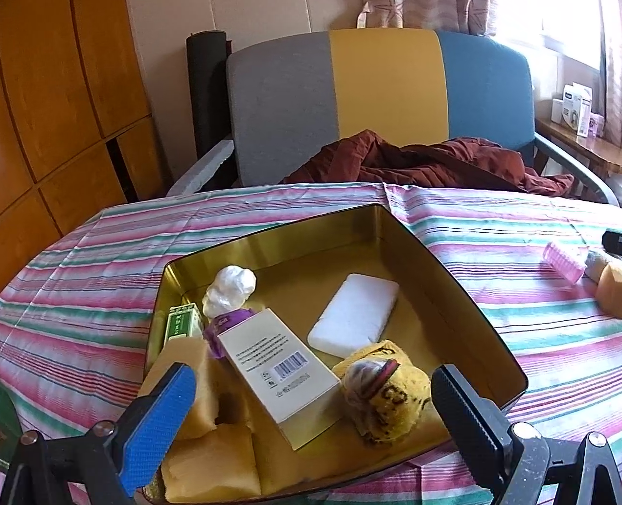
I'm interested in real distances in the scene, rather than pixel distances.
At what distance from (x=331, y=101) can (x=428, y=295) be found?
84.4 centimetres

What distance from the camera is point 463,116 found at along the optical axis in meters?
0.868

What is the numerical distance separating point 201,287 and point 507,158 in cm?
68.0

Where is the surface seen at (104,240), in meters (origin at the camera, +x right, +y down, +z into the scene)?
(-0.447, -0.035, 0.543)

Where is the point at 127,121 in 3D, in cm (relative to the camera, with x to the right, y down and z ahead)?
(-79.5, -59.1, 105.2)

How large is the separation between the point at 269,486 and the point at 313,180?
1.883 feet

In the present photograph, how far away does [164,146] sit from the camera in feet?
4.420

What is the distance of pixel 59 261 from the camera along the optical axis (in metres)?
0.517

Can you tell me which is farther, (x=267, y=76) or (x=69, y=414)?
(x=267, y=76)

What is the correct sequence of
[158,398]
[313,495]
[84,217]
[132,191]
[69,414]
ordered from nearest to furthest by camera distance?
[158,398] → [313,495] → [69,414] → [84,217] → [132,191]

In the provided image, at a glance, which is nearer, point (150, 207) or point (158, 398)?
point (158, 398)

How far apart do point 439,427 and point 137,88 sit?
1.575 metres

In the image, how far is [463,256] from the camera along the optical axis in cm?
35.0

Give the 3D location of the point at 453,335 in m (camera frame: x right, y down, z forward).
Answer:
(0.136, 0.076, 0.254)

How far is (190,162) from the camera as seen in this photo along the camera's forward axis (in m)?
1.397

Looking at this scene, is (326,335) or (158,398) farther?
(326,335)

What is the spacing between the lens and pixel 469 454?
65 mm

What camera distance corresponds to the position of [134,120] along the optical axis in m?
1.097

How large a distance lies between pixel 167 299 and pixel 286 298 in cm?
13.6

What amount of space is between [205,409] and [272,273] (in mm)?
212

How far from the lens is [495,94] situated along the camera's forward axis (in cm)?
81.4

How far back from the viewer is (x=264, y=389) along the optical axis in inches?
7.21

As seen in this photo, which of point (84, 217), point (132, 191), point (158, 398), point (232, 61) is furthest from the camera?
point (132, 191)
